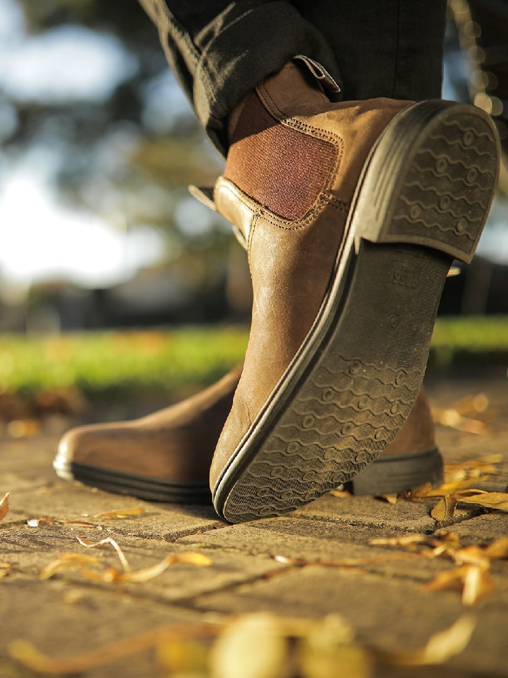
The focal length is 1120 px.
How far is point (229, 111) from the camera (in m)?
0.714
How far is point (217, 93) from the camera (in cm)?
70.1
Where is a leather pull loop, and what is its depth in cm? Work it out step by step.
Location: (319, 73)
Opposite edges: (296, 54), (338, 92)
Span in the image = sqrt((338 - 296)**2 + (92 - 54)**2) = 57 px
Actual span ~ 3.5 cm
Distance from the camera = focal length * actual span / span in the image = 1120 * 3.5 / 57 = 68.8 cm
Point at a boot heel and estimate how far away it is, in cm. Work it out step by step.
Location: (431, 179)
Opposite edges: (393, 241), (474, 107)
Span in the image = sqrt((474 - 393)**2 + (241 - 107)**2) = 157 px
Actual span ~ 8.7 cm
Distance from the camera = focal length * actual span / span in the image = 1120 * 8.7 / 157 = 62.1 cm
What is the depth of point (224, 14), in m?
0.703
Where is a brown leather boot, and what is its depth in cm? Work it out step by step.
Location: (339, 277)
Opposite edges: (278, 514), (383, 100)
Span in the image = sqrt((383 - 278)**2 + (514 - 100)**2) = 427 px
Actual span ~ 24.7 cm
Distance from the camera = focal length * actual span / span in the image = 1120 * 24.7 / 427 = 64.8 cm
